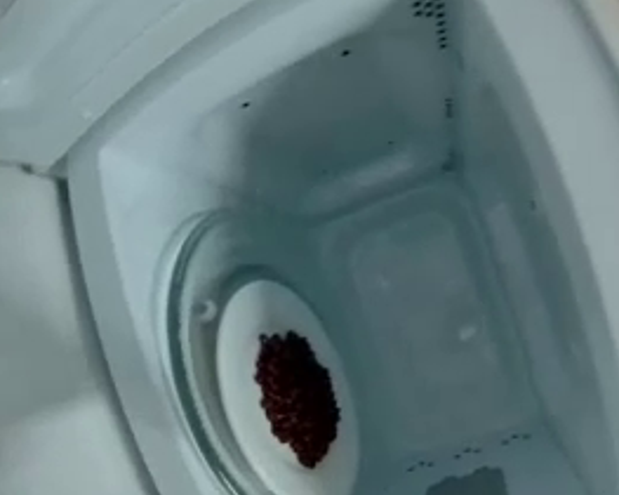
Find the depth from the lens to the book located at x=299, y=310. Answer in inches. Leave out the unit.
book not visible
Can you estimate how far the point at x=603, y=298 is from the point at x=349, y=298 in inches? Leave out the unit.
12.4
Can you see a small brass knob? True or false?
false
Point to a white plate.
x=243, y=444
